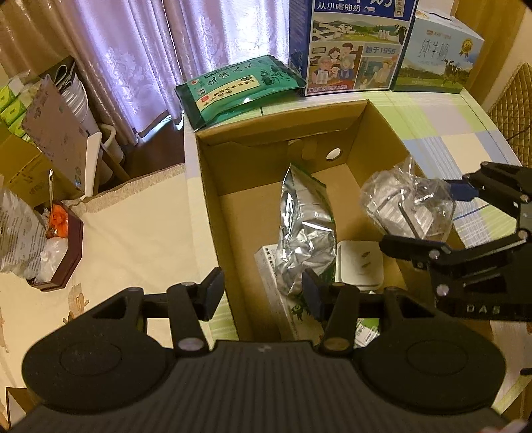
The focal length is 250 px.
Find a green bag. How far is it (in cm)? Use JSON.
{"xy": [222, 94], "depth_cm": 38.7}
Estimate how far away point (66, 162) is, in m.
0.682
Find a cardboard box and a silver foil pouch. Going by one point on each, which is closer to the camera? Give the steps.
Cardboard box: at (442, 53), depth ≈ 35.9 cm
Silver foil pouch: at (307, 232), depth ≈ 26.3 cm
Compare the depths: 26.3 < 35.9
Answer: silver foil pouch
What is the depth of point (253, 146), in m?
0.274
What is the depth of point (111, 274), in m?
0.575
